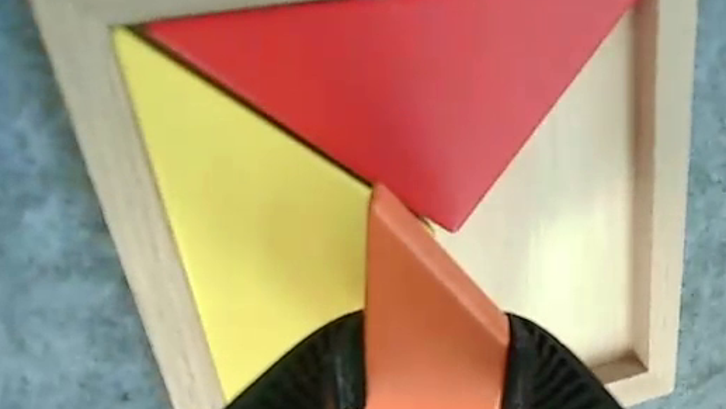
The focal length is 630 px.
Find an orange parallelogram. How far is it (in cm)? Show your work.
Position in the image: (429, 399)
Edges: (363, 355), (506, 362)
Size in the image = sqrt((506 - 363)**2 + (362 - 355)**2) = 143 px
Actual size ~ 2.6 cm
Depth = focal length * actual size / size in the image = 630 * 2.6 / 143 = 11.5 cm
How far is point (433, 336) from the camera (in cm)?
11.1
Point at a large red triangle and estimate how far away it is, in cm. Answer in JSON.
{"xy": [423, 89], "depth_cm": 12.2}
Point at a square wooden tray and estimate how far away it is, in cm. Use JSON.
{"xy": [84, 159], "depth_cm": 10.9}
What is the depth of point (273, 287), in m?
0.129
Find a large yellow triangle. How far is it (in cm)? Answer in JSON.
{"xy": [254, 243], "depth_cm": 12.4}
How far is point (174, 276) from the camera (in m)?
0.123
